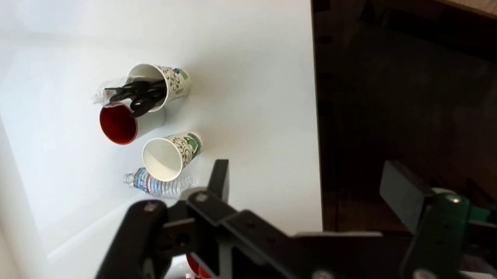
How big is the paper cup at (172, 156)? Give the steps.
Actual size ~ 11.3 cm
Edge pixels: (143, 163), (200, 151)
Size in pixels = sqrt((200 - 143)**2 + (163 - 151)**2) = 58 px
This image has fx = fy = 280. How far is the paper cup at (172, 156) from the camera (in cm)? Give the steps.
Depth = focal length * actual size / size in pixels = 280 * 11.3 / 58 = 54.6 cm
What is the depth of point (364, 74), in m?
1.28
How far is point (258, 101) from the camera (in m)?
0.57
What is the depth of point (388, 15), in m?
1.19
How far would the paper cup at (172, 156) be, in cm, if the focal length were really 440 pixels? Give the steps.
Depth = focal length * actual size / size in pixels = 440 * 11.3 / 58 = 85.7 cm
